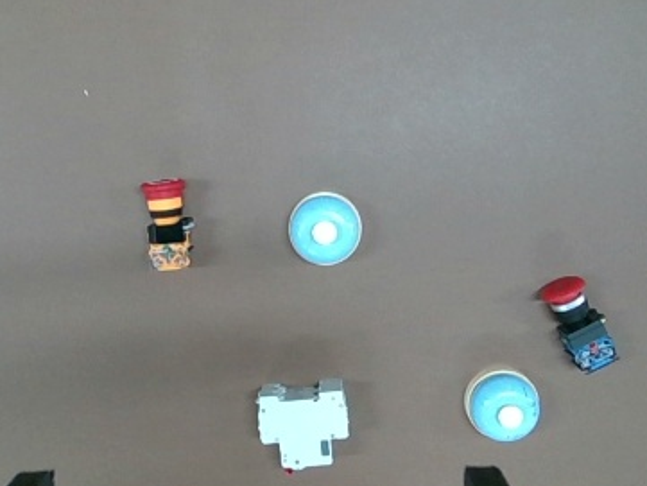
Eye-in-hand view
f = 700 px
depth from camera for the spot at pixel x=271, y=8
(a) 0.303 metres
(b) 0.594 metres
b
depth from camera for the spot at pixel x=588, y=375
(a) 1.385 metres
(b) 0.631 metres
b
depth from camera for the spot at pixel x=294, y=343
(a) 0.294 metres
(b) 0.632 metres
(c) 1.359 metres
b
